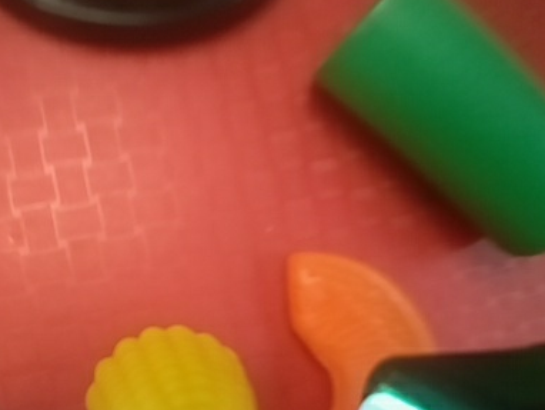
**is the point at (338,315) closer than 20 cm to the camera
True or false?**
True

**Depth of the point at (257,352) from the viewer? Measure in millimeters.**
102 mm

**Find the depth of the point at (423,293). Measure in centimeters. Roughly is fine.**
12 cm

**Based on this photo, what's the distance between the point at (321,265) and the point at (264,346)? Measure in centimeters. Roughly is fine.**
2 cm

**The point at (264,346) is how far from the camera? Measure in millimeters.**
103 mm

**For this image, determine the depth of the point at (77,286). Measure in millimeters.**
94 mm

